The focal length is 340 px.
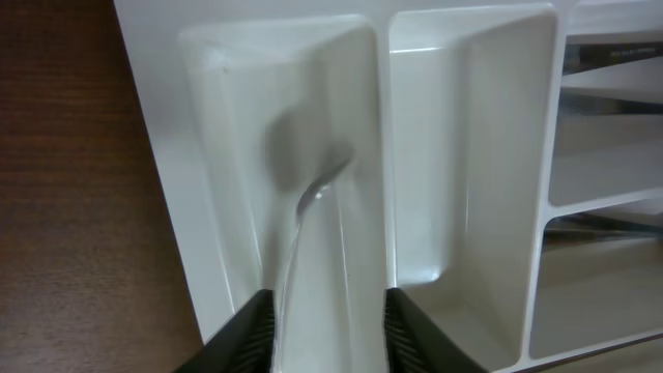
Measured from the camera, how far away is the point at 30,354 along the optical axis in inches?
7.44

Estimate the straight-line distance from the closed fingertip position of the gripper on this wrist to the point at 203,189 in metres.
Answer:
0.073

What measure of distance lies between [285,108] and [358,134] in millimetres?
41

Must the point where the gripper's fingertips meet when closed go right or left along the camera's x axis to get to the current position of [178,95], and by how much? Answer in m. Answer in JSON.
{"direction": "left", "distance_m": 0.055}

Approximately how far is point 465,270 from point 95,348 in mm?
232

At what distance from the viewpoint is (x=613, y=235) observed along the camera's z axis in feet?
0.802

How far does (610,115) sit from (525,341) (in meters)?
0.152

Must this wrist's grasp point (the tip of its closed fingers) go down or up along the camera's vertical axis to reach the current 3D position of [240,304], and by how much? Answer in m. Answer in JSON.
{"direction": "down", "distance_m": 0.026}

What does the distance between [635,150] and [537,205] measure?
114 mm

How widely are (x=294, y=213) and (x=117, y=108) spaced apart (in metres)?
0.104

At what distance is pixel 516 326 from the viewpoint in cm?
19.7

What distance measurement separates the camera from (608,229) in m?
0.241

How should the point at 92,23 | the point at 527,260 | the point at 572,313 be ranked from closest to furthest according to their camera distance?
the point at 92,23 → the point at 527,260 → the point at 572,313

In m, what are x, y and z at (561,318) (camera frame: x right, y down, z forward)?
(0.157, 0.090, 0.227)

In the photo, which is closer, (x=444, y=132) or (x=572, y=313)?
(x=444, y=132)

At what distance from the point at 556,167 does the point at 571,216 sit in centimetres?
4.9

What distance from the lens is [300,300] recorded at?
0.698ft

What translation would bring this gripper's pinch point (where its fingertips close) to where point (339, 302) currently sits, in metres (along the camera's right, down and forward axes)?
(0.005, 0.040, 0.120)

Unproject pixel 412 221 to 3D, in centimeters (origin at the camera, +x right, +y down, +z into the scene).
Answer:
(5.0, 2.1, 21.1)

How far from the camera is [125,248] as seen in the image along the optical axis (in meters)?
0.183

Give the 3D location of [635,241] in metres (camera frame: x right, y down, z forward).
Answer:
(0.229, 0.041, 0.252)

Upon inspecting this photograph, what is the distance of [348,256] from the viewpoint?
204mm

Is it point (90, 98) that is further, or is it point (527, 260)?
point (527, 260)

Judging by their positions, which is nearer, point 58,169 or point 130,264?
point 58,169

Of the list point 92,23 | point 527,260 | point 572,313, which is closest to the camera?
point 92,23

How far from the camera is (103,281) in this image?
18.5 cm

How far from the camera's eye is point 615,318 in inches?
8.93
